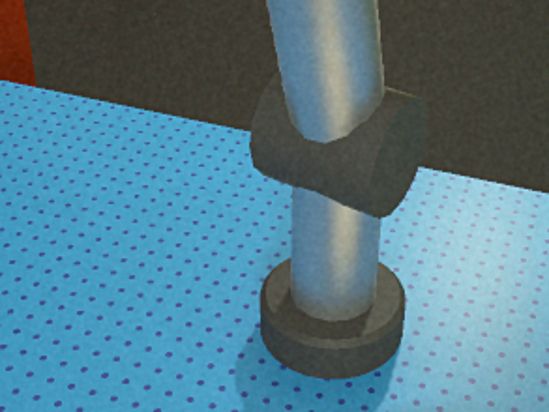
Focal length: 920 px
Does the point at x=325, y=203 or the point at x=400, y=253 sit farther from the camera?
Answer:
The point at x=400, y=253
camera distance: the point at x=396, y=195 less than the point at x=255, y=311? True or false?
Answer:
True
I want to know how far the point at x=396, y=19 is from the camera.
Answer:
2509 mm
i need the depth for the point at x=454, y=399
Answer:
593 mm
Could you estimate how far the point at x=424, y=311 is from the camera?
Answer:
658 mm
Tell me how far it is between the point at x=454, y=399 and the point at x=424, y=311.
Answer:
81 mm
